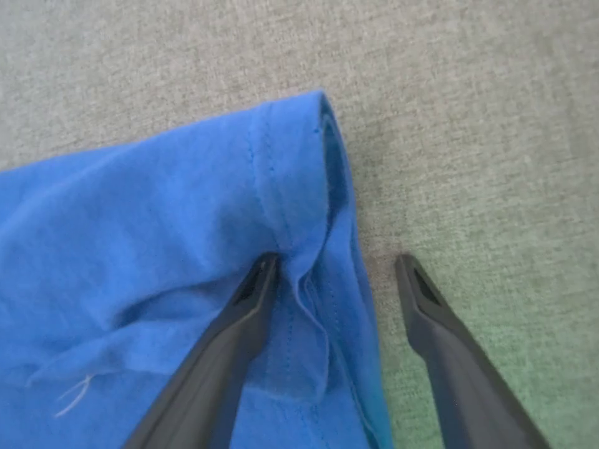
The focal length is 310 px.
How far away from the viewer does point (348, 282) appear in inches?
3.65

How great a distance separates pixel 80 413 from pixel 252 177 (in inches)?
4.39

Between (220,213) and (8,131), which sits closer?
(220,213)

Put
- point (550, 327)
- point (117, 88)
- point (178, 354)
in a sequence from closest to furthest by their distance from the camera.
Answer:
point (550, 327) → point (178, 354) → point (117, 88)

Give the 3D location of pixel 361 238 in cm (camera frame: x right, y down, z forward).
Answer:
(2.0, 0.4, 9.6)

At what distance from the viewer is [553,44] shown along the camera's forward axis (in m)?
0.09

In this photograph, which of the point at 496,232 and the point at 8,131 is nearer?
the point at 496,232

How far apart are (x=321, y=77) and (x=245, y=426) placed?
12.0 cm

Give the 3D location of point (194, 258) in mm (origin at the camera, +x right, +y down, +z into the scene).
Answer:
(-32, 11, 99)

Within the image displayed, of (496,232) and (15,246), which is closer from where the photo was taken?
(496,232)

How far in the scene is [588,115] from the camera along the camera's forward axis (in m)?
0.08

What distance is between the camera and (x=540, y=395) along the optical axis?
0.08 metres

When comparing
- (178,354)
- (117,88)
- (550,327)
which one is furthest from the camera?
(117,88)

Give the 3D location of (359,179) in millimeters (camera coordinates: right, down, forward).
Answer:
(19, -15, 98)

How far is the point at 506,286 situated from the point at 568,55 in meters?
0.07

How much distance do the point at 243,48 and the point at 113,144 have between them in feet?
0.20

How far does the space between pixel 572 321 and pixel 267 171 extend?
0.10 metres

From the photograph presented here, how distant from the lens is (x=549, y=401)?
76mm

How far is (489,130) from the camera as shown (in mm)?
90

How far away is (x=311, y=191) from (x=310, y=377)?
0.190ft

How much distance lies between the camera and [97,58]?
0.14 meters

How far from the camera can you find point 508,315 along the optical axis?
8.1 centimetres

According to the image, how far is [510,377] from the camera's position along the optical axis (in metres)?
0.08
